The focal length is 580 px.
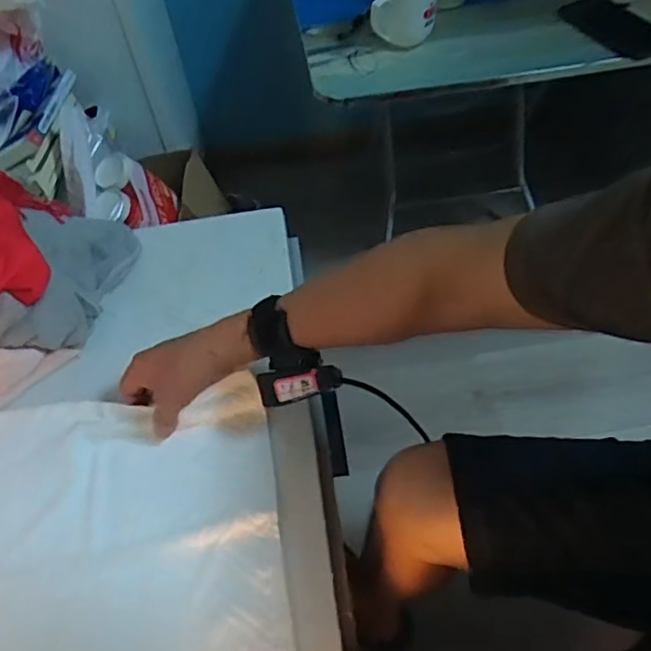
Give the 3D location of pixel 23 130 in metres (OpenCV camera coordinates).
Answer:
(-0.427, -0.275, 0.821)

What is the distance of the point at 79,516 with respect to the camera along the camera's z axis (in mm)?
531

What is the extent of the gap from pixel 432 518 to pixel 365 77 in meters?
0.58

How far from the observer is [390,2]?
2.488 ft

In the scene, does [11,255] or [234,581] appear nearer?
[234,581]

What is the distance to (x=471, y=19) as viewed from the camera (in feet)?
2.87

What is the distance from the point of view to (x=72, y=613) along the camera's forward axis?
0.48m

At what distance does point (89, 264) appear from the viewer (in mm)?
662

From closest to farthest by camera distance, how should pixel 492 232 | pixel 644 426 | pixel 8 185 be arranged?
1. pixel 492 232
2. pixel 8 185
3. pixel 644 426

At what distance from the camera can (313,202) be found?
1.28 m

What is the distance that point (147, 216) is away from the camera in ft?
2.69

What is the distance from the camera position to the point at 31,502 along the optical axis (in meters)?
0.54

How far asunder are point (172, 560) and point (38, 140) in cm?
59.5

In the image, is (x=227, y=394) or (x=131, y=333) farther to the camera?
(x=131, y=333)

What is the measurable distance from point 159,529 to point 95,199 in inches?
18.39

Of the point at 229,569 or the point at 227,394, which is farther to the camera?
the point at 227,394

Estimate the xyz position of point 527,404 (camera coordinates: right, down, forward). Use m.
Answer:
(0.367, 0.144, 1.056)

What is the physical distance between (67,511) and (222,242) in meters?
0.35

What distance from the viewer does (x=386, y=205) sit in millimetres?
1277

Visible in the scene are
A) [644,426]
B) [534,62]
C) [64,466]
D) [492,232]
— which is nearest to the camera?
[492,232]

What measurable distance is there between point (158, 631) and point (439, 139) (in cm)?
110.4

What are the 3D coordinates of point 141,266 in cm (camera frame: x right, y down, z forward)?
(-22.4, -7.1, 70.5)

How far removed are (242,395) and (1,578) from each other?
0.849 feet
